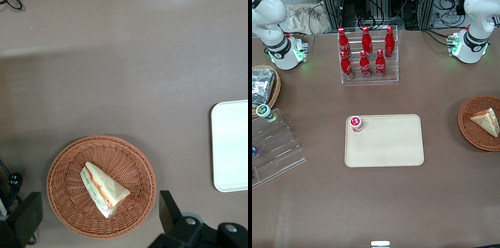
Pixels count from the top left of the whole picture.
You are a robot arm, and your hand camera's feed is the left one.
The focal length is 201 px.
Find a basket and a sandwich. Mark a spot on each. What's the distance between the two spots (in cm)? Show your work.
Basket: at (66, 165), depth ≈ 56.0 cm
Sandwich: at (103, 189), depth ≈ 48.8 cm
Gap across the image ≈ 12.1 cm
Depth gap = 56.0 - 48.8 = 7.2 cm
Total distance = √(gap across the image² + depth gap²) = √(12.1² + 7.2²) = 14.1 cm
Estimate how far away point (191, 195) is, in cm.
59.9
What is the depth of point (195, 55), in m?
0.542
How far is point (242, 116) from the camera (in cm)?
56.3
